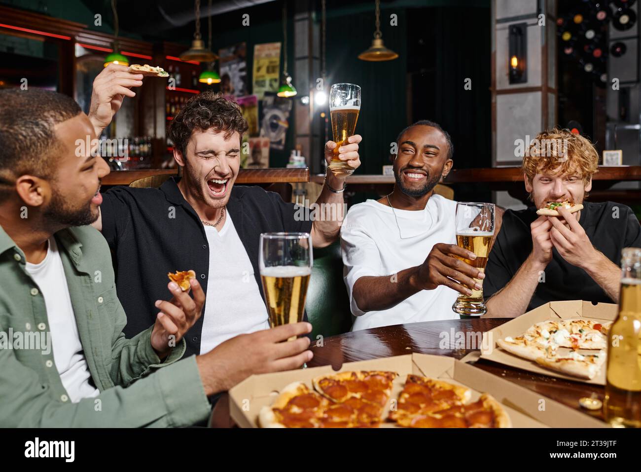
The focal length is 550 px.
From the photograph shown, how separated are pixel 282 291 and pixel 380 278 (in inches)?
32.1

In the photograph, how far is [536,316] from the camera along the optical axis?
1.48 meters

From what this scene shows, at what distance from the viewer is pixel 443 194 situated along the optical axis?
3.92 metres

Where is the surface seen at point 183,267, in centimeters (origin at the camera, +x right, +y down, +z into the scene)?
(-47, 11, 190)

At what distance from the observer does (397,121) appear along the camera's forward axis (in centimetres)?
977

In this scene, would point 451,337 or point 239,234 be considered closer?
point 451,337

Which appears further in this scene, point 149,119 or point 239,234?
point 149,119

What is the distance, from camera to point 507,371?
1.17 m

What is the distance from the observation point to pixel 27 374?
39.9 inches

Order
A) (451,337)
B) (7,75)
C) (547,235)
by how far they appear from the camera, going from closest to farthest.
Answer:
(451,337) → (547,235) → (7,75)

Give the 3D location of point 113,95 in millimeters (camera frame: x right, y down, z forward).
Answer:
(-656, -447, 1748)

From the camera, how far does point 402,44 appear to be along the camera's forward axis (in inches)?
372

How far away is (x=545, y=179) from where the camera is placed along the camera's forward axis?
2.10 m

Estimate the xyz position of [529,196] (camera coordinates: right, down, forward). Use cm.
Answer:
(86, -16, 227)

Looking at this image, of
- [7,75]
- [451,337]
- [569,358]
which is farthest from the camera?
[7,75]

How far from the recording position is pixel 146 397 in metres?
1.01

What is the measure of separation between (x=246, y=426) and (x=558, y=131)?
1.85 m

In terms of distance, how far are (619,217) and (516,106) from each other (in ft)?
16.6

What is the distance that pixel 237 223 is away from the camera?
6.81ft

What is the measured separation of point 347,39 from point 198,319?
29.1 feet

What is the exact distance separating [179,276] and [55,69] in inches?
323

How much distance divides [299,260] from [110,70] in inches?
43.8

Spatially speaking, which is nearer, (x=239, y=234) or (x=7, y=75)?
(x=239, y=234)
